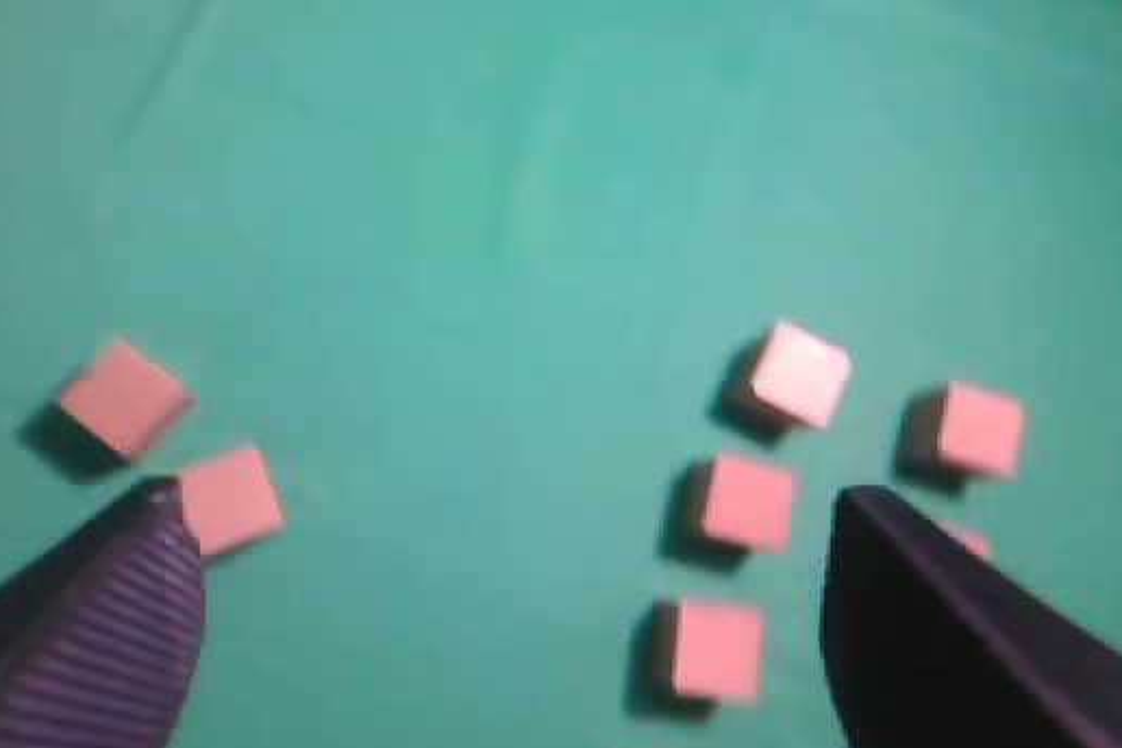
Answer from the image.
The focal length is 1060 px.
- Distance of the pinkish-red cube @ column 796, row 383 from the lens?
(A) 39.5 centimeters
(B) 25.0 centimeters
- A
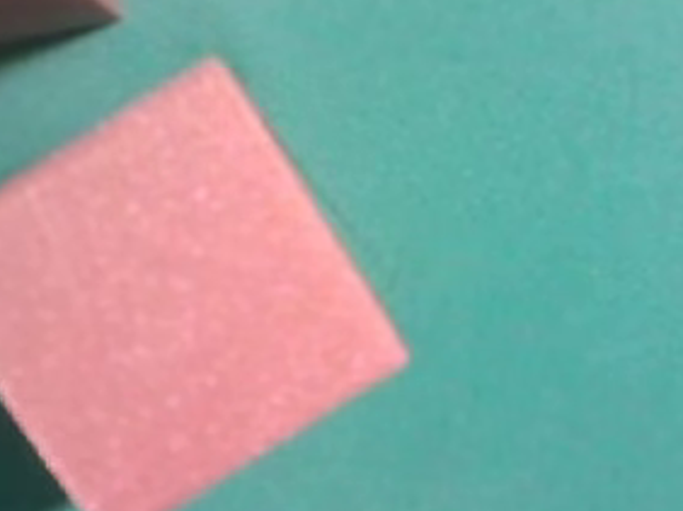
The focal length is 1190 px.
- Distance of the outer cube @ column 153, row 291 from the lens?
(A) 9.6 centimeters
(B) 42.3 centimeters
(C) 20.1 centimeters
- A
